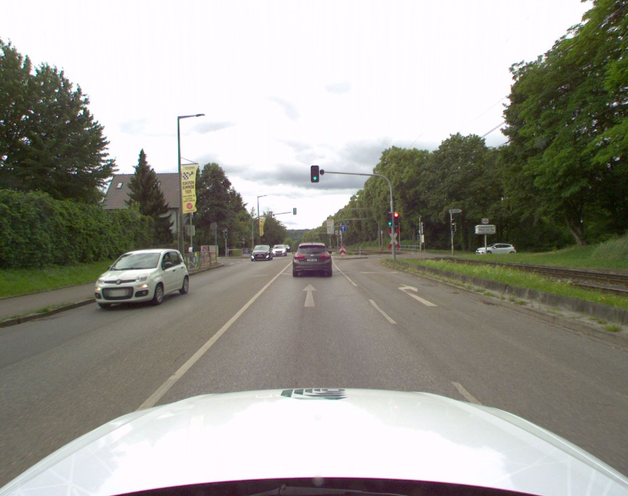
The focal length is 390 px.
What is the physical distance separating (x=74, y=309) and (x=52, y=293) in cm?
345

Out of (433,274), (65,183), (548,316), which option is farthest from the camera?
(65,183)

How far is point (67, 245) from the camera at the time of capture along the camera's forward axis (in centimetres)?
1714

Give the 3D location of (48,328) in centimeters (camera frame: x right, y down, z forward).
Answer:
(-554, 164, 810)

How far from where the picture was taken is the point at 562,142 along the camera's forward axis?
23.7 metres

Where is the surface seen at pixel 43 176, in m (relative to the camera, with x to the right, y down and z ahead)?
(-13.47, -3.52, 19.20)

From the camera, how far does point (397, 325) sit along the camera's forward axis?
22.8ft

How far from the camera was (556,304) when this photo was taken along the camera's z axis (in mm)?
7944

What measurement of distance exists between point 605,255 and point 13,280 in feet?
85.7

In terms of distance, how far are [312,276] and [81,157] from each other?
13.9 m

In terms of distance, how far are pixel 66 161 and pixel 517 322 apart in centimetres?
2054

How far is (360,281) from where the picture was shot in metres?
15.0

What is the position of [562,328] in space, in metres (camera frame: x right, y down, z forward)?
(4.25, 1.35, 6.78)

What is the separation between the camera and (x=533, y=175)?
28103 millimetres

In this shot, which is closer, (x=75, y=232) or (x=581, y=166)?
(x=75, y=232)

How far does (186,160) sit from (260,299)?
70.2ft

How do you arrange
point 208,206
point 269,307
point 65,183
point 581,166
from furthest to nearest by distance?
point 208,206
point 581,166
point 65,183
point 269,307

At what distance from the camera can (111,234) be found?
21.3 metres

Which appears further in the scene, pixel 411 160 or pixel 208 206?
pixel 411 160

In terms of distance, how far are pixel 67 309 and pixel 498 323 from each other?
1058 centimetres

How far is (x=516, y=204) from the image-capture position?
104ft

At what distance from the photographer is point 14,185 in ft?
63.5

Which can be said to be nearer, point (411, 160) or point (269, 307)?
point (269, 307)
